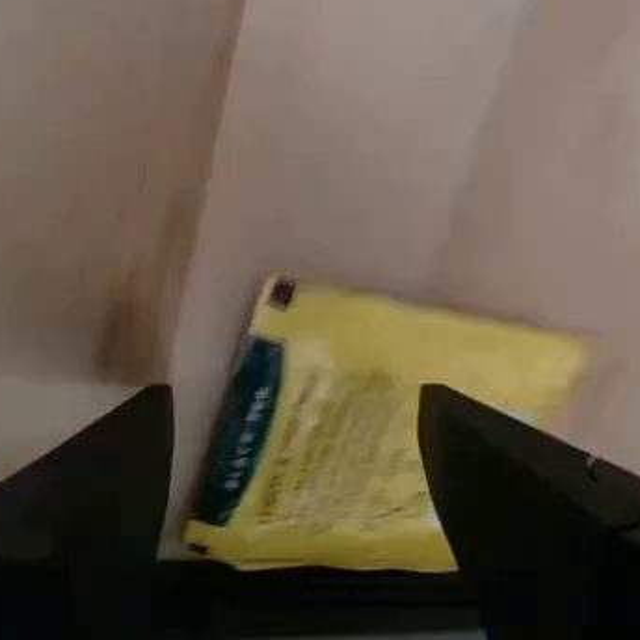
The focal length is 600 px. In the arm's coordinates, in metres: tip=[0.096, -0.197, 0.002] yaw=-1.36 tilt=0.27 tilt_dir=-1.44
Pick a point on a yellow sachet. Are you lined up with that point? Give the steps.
Yellow sachet: pixel (378, 456)
Spot straight below the gripper: (284, 392)
Offset right in the picture ~ 0.022 m
Offset up in the picture ~ -0.019 m
Picture right, in the arm's axes = (cos(yaw), sin(yaw)) = (cos(-1.36), sin(-1.36)) = (0.209, -0.978)
Picture up, in the arm's axes = (-sin(yaw), cos(yaw)) = (0.978, 0.209)
Move = offset right * picture right + offset up * picture up = 0.022 * (0.209, -0.978) + (-0.019) * (0.978, 0.209) = (-0.014, -0.025) m
Target = tip + move = (0.096, -0.197) + (-0.014, -0.025) = (0.082, -0.222) m
Length of the move = sqrt((-0.014)**2 + (-0.025)**2) = 0.029 m
Lined up (within 0.02 m)? 0.029 >= 0.02, so no
